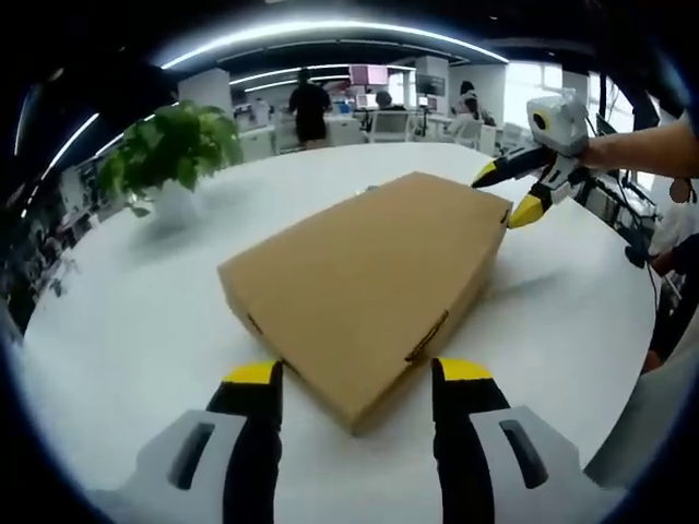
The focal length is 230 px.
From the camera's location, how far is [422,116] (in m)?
3.206

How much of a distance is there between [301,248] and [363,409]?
0.120 meters

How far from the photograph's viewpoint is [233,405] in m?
0.065

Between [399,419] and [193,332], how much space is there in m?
0.240

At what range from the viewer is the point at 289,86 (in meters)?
4.381

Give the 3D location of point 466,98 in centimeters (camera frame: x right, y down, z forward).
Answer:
(140.0, -208.2, 219.3)

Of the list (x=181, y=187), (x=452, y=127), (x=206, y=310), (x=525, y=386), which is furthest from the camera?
(x=452, y=127)

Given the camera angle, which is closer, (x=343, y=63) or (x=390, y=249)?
(x=390, y=249)

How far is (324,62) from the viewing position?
407.0cm

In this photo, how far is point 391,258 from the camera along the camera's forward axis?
157mm

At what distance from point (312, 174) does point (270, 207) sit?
0.225 meters

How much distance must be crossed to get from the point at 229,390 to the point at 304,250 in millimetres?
111

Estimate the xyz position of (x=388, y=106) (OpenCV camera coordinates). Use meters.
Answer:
(0.336, -1.725, 2.161)

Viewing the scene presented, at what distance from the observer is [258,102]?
4215 millimetres

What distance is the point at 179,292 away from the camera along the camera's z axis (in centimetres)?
26.8

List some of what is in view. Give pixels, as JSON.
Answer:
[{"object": "bench", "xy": [131, 306]}]

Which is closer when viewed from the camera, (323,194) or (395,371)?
(395,371)

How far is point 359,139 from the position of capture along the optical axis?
2.732m
